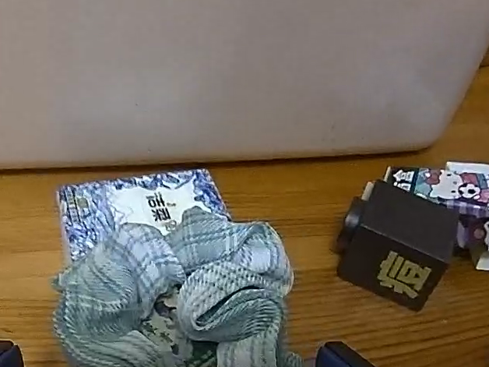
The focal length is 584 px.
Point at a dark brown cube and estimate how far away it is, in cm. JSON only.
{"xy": [394, 256], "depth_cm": 21.3}
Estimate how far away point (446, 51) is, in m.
0.234
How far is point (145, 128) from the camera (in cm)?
24.3
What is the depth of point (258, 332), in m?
0.146
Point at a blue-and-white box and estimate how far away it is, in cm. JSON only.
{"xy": [141, 200], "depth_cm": 22.4}
